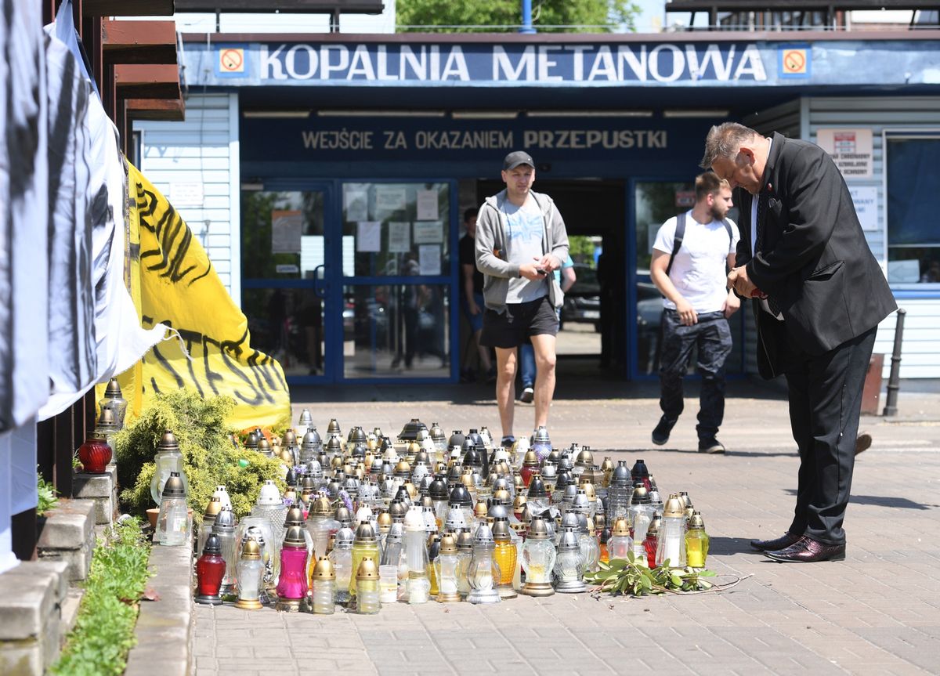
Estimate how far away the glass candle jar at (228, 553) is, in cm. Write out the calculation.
Endpoints: (224, 506), (224, 595)
Real span: about 36.8 cm
Span in the image = 595 - 506 = 89 px
Focal length: about 1350 px
Distance from the camera = focal length * real span / span in the image = 1350 * 36.8 / 89 = 558.2 cm
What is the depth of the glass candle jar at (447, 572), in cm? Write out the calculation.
Endpoints: (445, 534), (448, 602)
Real span: about 28.5 cm
Span in the image = sqrt((448 - 445)^2 + (602 - 534)^2) = 68 px
Distance from the camera = focal length * real span / span in the image = 1350 * 28.5 / 68 = 565.8 cm
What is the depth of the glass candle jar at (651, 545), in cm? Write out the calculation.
Endpoints: (655, 515), (650, 568)
Real span: about 23.8 cm
Span in the image = sqrt((655 - 650)^2 + (568 - 515)^2) = 53 px
Distance from the camera = focal length * real span / span in the image = 1350 * 23.8 / 53 = 606.2 cm
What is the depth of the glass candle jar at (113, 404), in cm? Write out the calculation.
Endpoints: (106, 386), (122, 427)
Real span: about 22.9 cm
Span in the image = sqrt((122 - 106)^2 + (427 - 386)^2) = 44 px
Distance from the camera = focal length * real span / span in the image = 1350 * 22.9 / 44 = 702.6 cm
